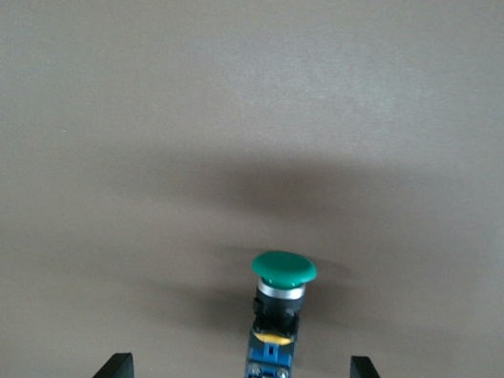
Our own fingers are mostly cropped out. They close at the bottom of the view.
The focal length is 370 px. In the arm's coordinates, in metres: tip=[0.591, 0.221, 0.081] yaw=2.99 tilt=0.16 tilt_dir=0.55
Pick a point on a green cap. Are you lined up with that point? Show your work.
Green cap: pixel (283, 269)
Where the gripper would land: (261, 311)
Error right in the image: about 0.012 m
Error up in the image: about 0.025 m
Image right, in the arm's axes = (cos(yaw), sin(yaw)) = (cos(2.99), sin(2.99)) = (-0.989, 0.151)
Image up, in the arm's axes = (-sin(yaw), cos(yaw)) = (-0.151, -0.989)
Move = error right * image right + error up * image up = 0.012 * (-0.989, 0.151) + 0.025 * (-0.151, -0.989) = (-0.016, -0.023) m
New position = tip + move = (0.591, 0.221) + (-0.016, -0.023) = (0.575, 0.198) m
Distance to move = sqrt((-0.016)^2 + (-0.023)^2) = 0.028 m
Lined up (within 0.02 m)? 0.028 >= 0.02, so no
